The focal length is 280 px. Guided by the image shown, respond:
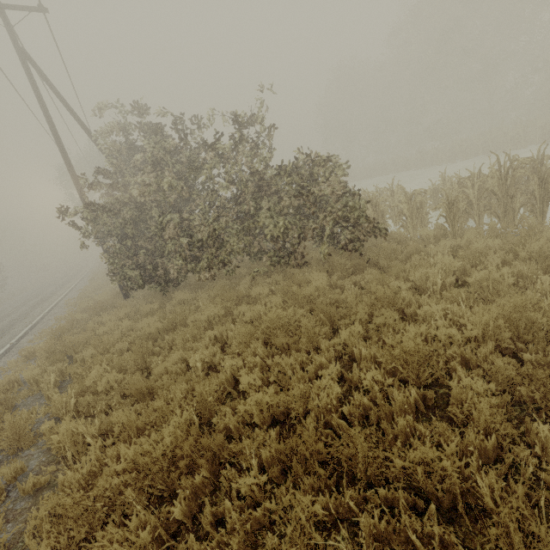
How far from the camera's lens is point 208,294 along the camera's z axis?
9.14m

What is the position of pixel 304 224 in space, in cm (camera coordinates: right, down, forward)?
(93, -158, 862)

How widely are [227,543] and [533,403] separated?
3.43 m

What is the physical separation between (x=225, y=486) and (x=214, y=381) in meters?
1.46

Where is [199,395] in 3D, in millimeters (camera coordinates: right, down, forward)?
(-1149, 1845, 4203)

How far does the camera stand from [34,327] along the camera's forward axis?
13836 millimetres

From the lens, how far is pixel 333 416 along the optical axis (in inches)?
139

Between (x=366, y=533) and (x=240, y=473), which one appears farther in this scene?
(x=240, y=473)

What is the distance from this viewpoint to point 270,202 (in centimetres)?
825

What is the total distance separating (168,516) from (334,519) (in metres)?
1.70

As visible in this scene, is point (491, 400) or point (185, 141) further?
point (185, 141)

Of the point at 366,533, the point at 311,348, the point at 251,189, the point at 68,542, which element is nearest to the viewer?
the point at 366,533

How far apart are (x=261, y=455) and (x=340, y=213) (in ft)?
19.9

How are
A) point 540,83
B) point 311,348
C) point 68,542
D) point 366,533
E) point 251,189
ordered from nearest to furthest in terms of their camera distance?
point 366,533 < point 68,542 < point 311,348 < point 251,189 < point 540,83

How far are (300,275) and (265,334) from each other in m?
2.24

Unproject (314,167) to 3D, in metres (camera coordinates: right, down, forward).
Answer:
(1.13, -3.13, 7.98)

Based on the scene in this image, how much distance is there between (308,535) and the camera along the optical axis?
2.29 metres

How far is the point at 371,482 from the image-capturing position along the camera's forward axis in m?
2.75

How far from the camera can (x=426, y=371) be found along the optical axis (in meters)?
3.38

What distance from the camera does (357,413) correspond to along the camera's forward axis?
3.40m

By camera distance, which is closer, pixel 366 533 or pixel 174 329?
pixel 366 533
